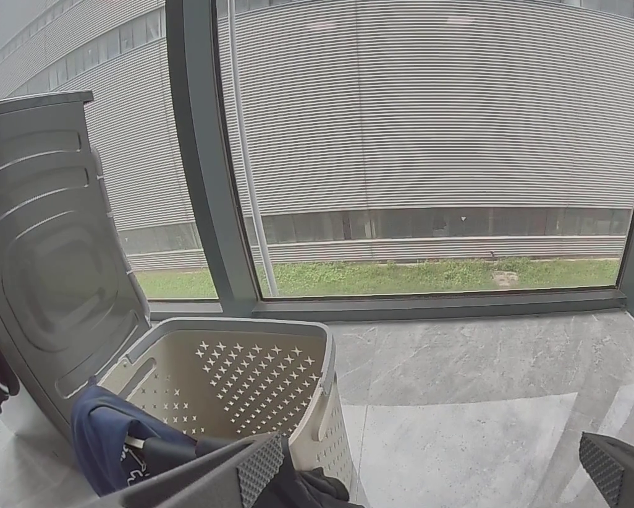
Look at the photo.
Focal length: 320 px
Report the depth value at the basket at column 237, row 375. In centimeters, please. 64.2 cm
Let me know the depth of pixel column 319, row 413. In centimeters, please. 39.9 cm
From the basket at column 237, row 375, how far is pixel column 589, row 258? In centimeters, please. 118.8 cm
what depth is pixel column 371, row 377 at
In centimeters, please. 86.1 cm
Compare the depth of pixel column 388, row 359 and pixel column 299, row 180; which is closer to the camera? Pixel column 388, row 359
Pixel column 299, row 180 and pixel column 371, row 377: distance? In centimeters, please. 64.7 cm
